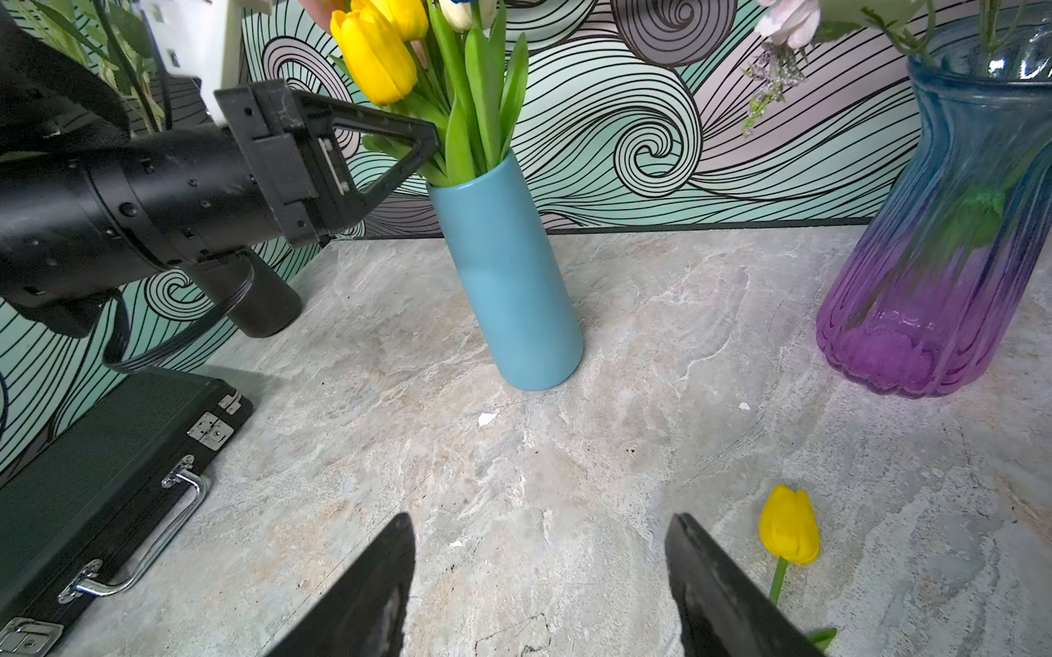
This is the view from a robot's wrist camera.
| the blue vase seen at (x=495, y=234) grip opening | 8.1 centimetres. |
